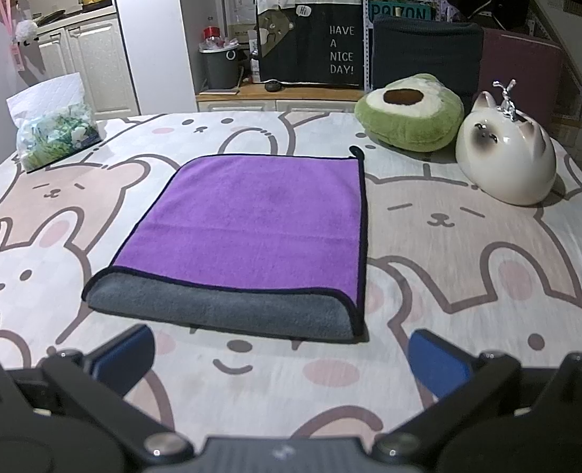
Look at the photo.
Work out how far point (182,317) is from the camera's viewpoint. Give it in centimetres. Around 36.8 centimetres.
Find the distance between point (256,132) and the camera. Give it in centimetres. It's about 68.9 centimetres away.
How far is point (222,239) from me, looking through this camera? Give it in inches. 18.2 inches.
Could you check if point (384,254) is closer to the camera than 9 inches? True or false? false
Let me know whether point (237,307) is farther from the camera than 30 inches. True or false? false
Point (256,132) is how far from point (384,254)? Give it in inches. Roughly 14.4 inches in a straight line.
